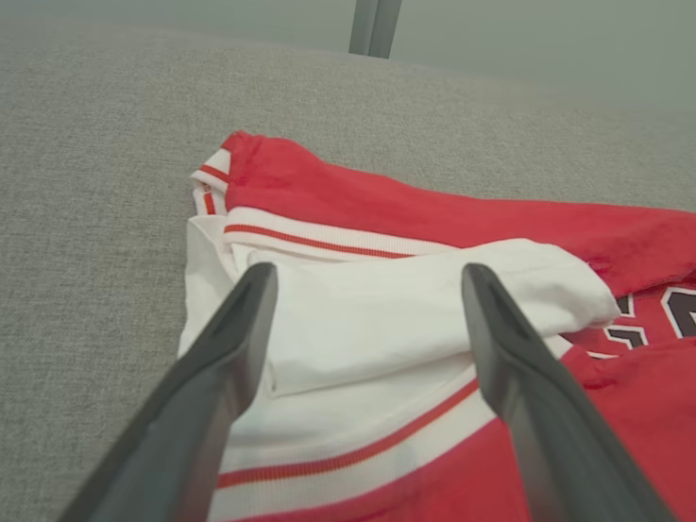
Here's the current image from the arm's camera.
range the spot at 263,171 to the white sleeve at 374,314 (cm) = 8.1
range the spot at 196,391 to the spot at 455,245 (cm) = 15.0
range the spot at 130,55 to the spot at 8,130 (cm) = 12.1
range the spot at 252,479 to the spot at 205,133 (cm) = 19.2
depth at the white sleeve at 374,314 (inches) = 6.3
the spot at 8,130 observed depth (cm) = 23.0
